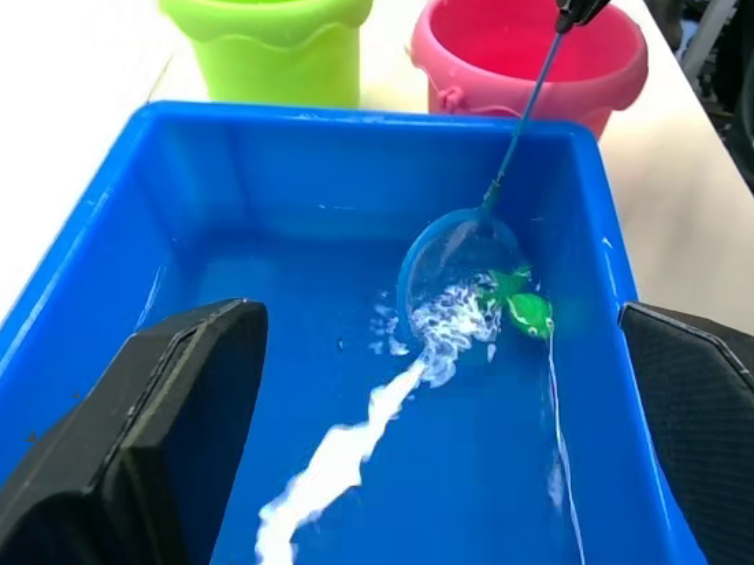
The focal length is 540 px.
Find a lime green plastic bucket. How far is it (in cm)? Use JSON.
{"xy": [270, 25], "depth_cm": 23.1}
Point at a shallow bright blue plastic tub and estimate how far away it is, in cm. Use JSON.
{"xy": [290, 209], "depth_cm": 23.7}
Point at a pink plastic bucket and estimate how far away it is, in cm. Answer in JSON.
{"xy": [482, 36], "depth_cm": 27.3}
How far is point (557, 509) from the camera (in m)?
0.180
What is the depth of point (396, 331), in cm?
21.6
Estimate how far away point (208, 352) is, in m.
0.067
